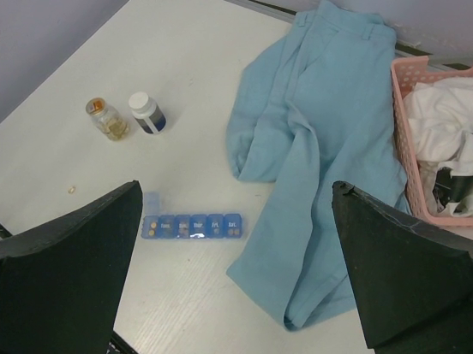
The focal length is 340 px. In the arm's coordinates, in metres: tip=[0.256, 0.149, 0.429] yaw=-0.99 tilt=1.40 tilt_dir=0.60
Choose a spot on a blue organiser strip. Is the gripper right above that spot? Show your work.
Blue organiser strip: at (165, 226)
Spot straight below the gripper: (276, 289)
Gap right in the picture: about -0.181 m
Gap up in the picture: about 0.105 m
Picture right, in the arm's axes = (cos(yaw), sin(yaw)) = (cos(-0.99), sin(-0.99)) = (0.549, -0.836)
Picture up, in the arm's axes = (-sin(yaw), cos(yaw)) = (0.836, 0.549)
Move = gap right * picture right + gap up * picture up = -0.181 * (0.549, -0.836) + 0.105 * (0.836, 0.549) = (-0.012, 0.209) m
Target = tip + move = (0.256, 0.149) + (-0.012, 0.209) = (0.244, 0.358) m
Length of the move = sqrt((-0.012)^2 + 0.209^2) = 0.209 m
Lined up (within 0.02 m)? 0.209 >= 0.02, so no
